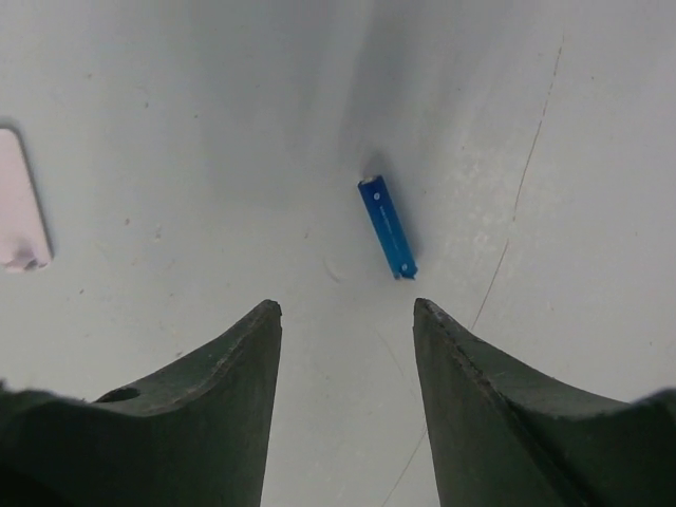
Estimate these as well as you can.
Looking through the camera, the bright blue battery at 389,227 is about 17.8 centimetres away.
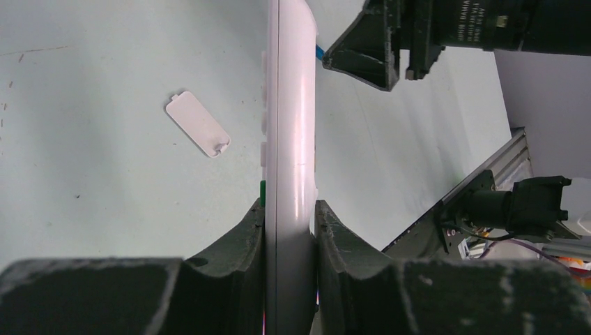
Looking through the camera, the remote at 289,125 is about 10.4 centimetres away.
